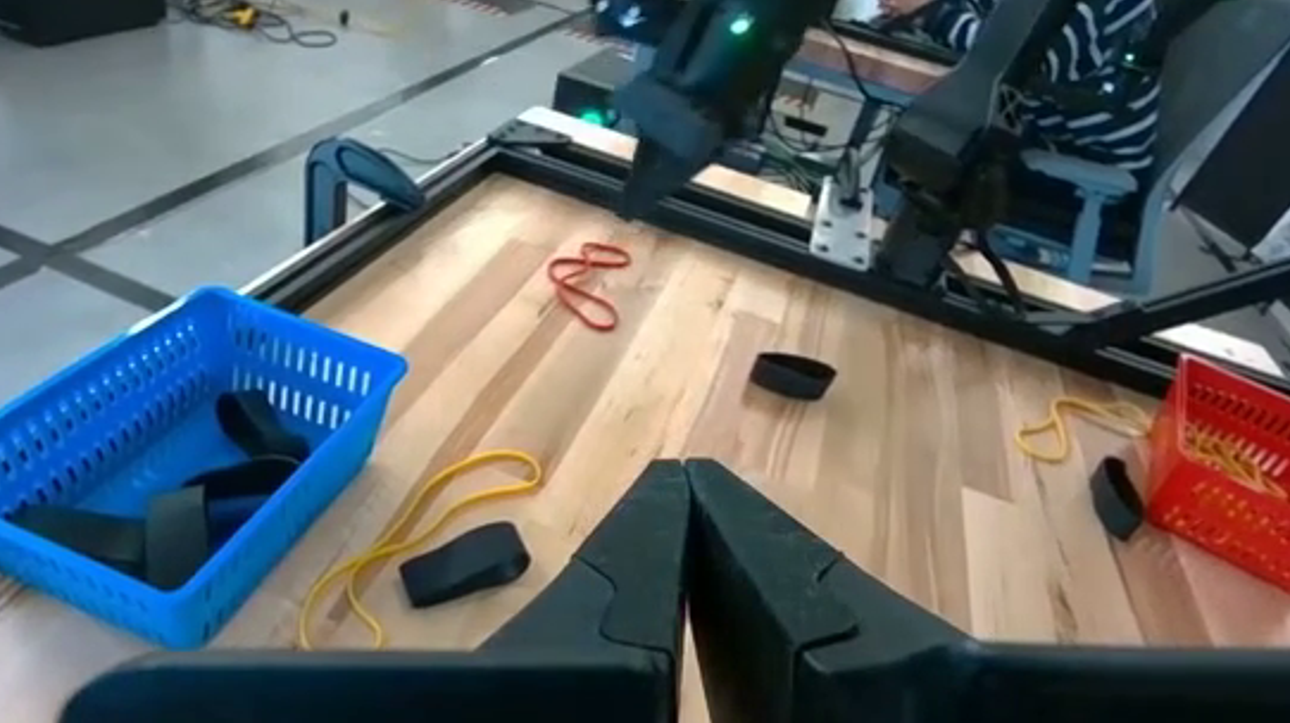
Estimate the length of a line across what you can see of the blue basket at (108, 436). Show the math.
True size ≈ 11.6 cm
Opposite edges: (81, 362), (288, 547)
Size in pixels = √((288 - 81)² + (547 - 362)²) = 278 px
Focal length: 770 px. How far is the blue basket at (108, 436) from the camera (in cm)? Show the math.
Depth = focal length · true size / size in pixels = 770 · 11.6 / 278 = 32.1 cm
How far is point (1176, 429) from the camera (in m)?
0.466
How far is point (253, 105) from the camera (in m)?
2.806
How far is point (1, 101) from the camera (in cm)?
242.9
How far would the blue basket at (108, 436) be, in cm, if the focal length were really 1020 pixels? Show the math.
Depth = focal length · true size / size in pixels = 1020 · 11.6 / 278 = 42.6 cm
